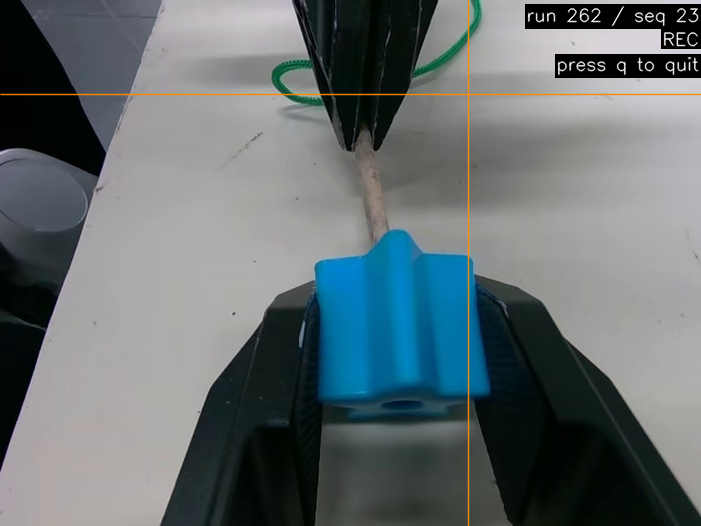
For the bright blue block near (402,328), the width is 0.03 m.
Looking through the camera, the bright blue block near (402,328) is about 0.07 m away.
